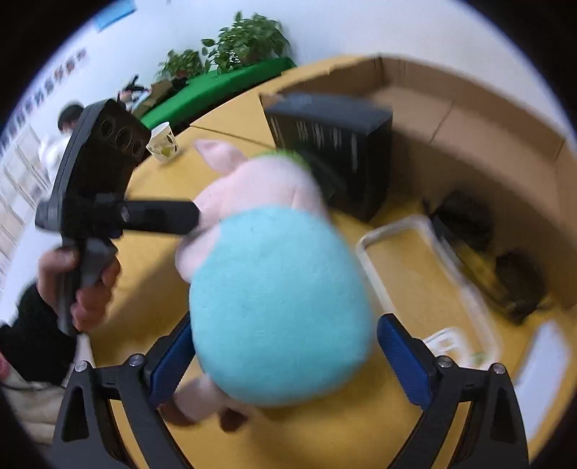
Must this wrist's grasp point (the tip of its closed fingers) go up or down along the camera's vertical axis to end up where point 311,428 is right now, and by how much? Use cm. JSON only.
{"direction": "down", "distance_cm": 8.4}

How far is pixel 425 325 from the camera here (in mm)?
132

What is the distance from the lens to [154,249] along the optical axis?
0.234 metres

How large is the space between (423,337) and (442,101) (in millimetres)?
410

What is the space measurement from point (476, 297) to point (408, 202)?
110 mm

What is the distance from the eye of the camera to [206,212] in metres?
0.137

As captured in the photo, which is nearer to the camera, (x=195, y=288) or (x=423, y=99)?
(x=195, y=288)

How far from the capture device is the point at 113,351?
0.560ft

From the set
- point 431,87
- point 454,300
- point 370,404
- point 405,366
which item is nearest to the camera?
point 405,366

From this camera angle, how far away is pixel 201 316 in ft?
0.274

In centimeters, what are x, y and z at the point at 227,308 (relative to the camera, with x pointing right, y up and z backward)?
(-2.4, -2.3, -8.2)

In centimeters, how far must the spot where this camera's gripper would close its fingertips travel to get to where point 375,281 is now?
7.3

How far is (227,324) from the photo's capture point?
80 millimetres

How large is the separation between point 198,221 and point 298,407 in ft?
0.463

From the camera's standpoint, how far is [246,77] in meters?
0.843

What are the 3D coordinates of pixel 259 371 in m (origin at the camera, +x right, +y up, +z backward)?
(-0.012, -0.048, -0.077)

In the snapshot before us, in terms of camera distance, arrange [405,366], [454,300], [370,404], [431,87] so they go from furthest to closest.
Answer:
[431,87] → [454,300] → [370,404] → [405,366]

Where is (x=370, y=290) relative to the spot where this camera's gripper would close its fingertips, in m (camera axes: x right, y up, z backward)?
(0.060, 0.005, -0.028)

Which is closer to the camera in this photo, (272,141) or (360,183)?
(360,183)

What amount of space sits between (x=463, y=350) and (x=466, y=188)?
12.3 cm

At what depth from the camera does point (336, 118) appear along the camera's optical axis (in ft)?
0.399

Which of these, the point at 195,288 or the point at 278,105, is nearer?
the point at 195,288

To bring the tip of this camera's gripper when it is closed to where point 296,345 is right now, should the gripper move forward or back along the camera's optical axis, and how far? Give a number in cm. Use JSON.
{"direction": "back", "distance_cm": 5.0}

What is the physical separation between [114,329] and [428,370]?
288mm

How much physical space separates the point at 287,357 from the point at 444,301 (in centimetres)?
13.3

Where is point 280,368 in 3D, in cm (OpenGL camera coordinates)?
(-0.3, -4.7, -7.8)

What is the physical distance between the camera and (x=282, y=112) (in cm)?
14.2
